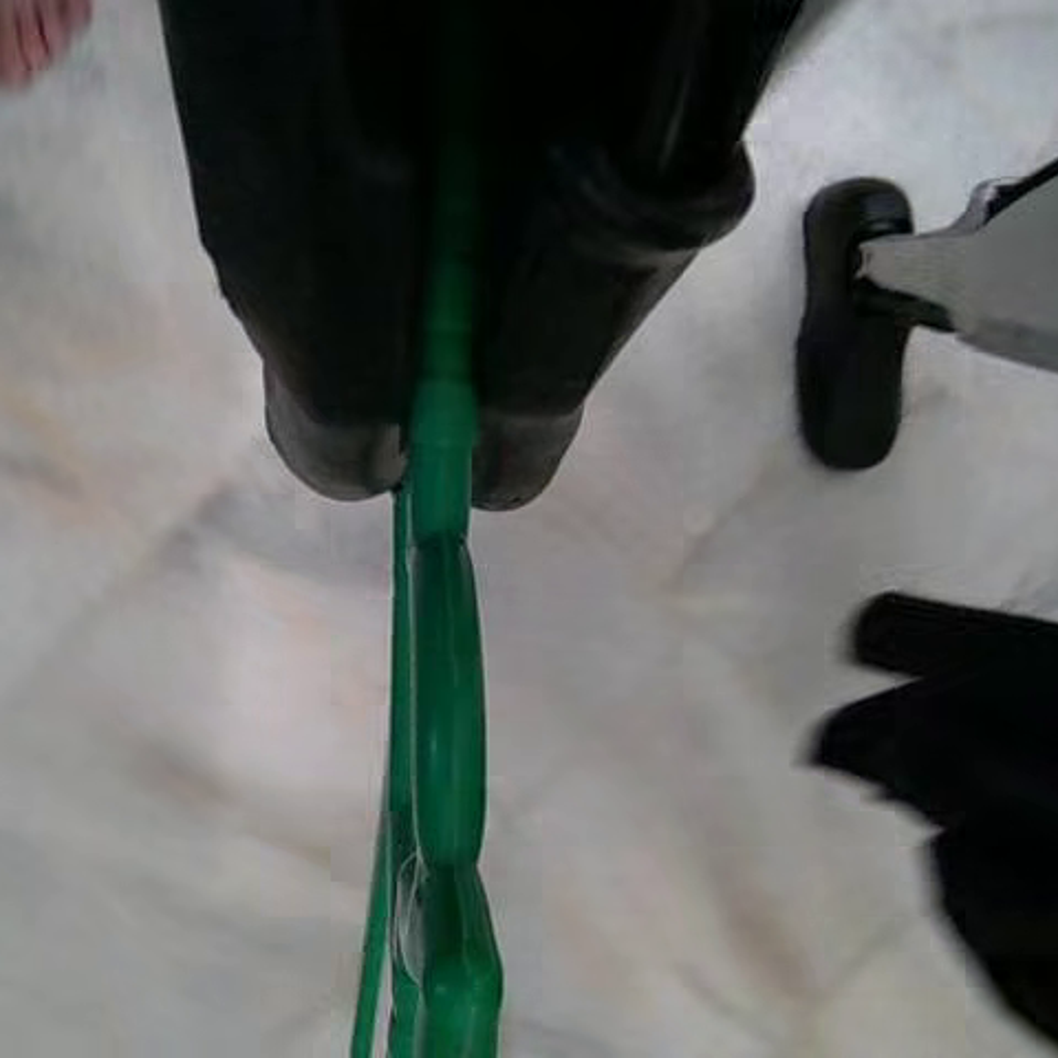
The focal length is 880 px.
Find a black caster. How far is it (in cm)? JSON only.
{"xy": [849, 342], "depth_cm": 57.6}
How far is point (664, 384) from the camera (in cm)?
60.1
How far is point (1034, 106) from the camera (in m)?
0.59
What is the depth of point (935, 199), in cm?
59.4
